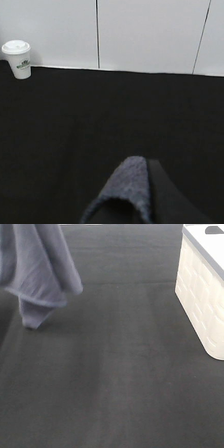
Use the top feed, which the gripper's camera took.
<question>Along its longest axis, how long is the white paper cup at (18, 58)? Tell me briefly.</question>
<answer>Approximately 5.4 in.</answer>
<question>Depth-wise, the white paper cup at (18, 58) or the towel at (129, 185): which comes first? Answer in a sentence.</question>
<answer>Pretty sure it's the towel.</answer>
